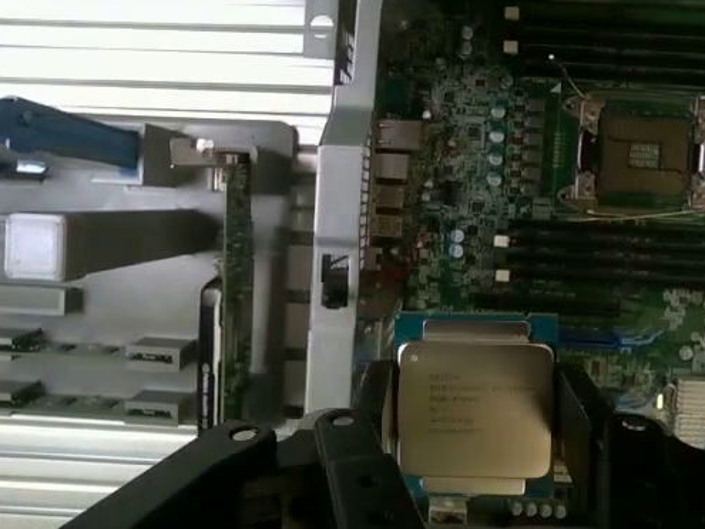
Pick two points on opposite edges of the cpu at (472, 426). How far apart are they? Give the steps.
True size ≈ 4.3 cm
Endpoints: (471, 494), (475, 316)
Apparent size = √((475 - 471)² + (494 - 316)²) = 178 px
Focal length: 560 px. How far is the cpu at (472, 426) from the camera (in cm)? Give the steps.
Distance = focal length × true size / apparent size = 560 × 4.3 / 178 = 13.5 cm
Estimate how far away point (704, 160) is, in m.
0.34
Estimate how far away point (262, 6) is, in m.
0.37
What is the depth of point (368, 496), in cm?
7.6
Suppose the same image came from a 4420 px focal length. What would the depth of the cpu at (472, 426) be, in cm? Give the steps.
Distance = focal length × true size / apparent size = 4420 × 4.3 / 178 = 106.8 cm
